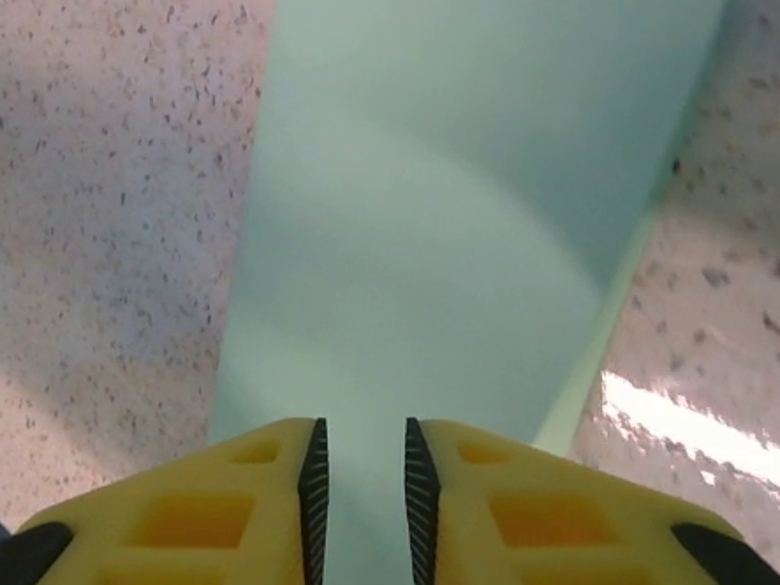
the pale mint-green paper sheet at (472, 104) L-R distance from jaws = 22 millimetres to the right
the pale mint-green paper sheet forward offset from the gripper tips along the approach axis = 69 millimetres
